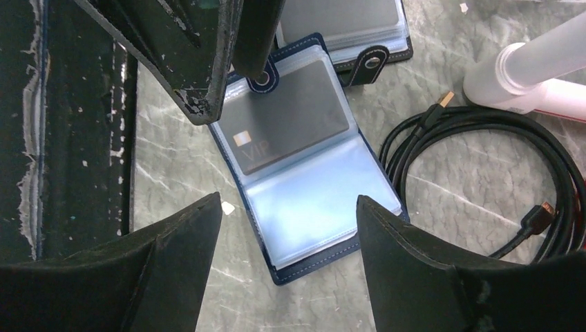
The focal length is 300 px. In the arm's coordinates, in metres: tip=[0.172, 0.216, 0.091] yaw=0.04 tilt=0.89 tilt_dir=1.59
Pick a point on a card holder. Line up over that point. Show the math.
Card holder: pixel (300, 157)
Going straight down, the gripper lands at: (288, 192)
Error right in the picture: about 0.008 m
Error up in the picture: about 0.025 m
Picture right, in the arm's axes = (cos(yaw), sin(yaw)) = (cos(0.04), sin(0.04)) = (0.999, 0.040)
Picture up, in the arm's axes = (-sin(yaw), cos(yaw)) = (-0.040, 0.999)
Move = error right * picture right + error up * picture up = 0.008 * (0.999, 0.040) + 0.025 * (-0.040, 0.999) = (0.007, 0.025) m
New position = tip + move = (0.172, 0.216) + (0.007, 0.025) = (0.179, 0.241) m
Length of the move = sqrt(0.007^2 + 0.025^2) = 0.026 m
Lined up already (within 0.02 m)? 0.026 >= 0.02, so no
